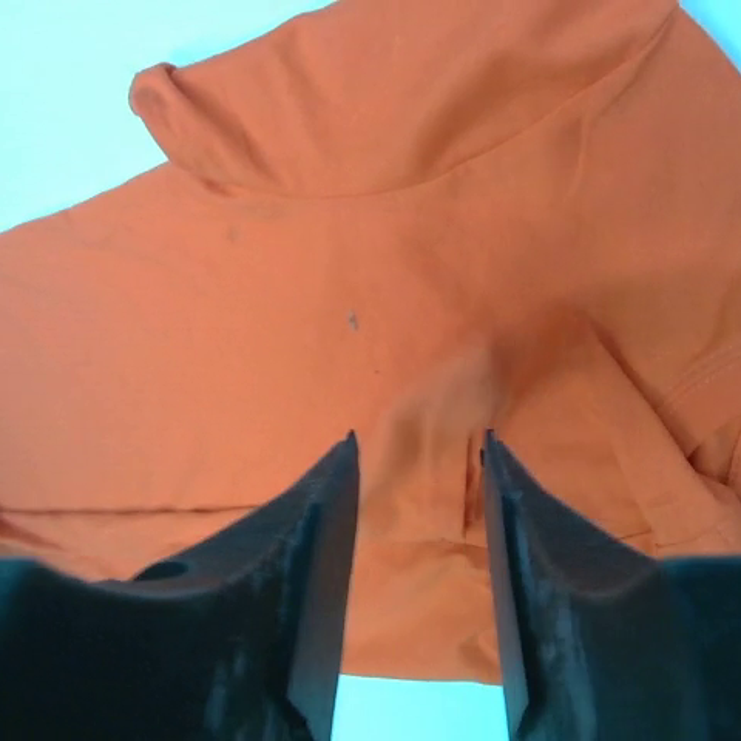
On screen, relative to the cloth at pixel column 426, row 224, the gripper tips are lower.
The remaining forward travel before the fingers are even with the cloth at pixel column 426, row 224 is 0.124 m.
